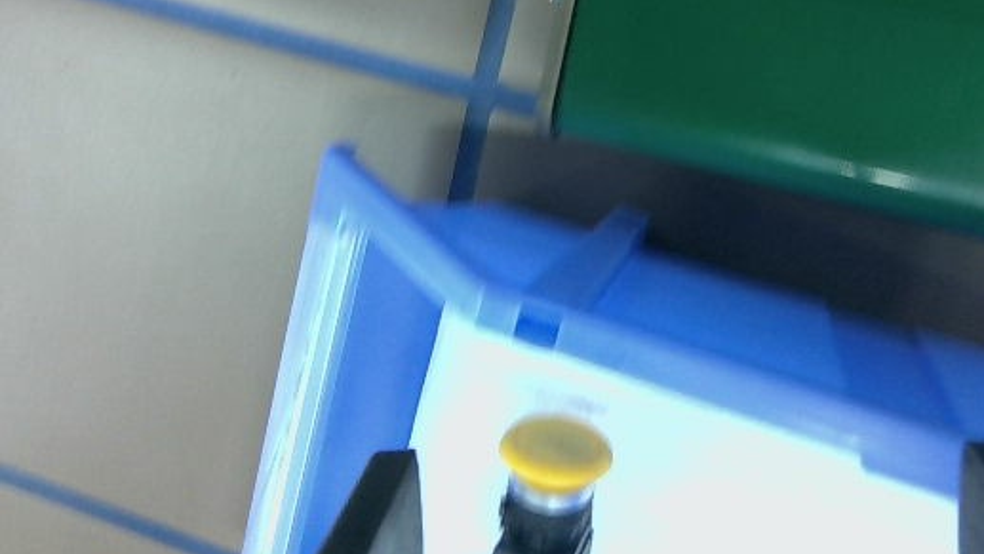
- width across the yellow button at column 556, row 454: 0.04 metres.
